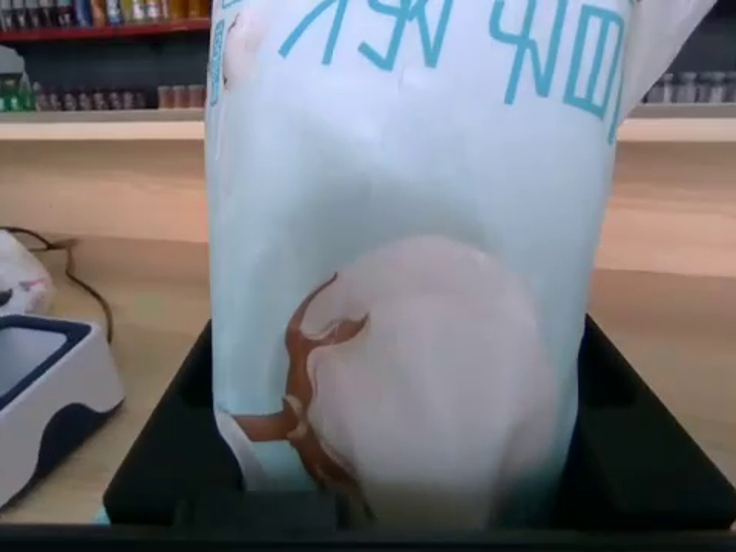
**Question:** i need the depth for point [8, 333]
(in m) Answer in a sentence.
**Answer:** Point [8, 333] sits 0.345 m from the camera.

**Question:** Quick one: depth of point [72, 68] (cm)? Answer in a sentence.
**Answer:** Seen from the camera, point [72, 68] lies at a depth of 240.6 cm.

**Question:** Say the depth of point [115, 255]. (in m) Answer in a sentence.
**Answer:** Point [115, 255] appears at a camera distance of 0.655 m.

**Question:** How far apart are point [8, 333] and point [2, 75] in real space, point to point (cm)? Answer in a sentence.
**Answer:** The segment joining point [8, 333] and point [2, 75] has a length of 277.2 cm.

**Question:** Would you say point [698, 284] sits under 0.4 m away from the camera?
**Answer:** No

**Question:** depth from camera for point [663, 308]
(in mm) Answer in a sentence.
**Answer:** The distance from the camera to point [663, 308] is 500 mm.

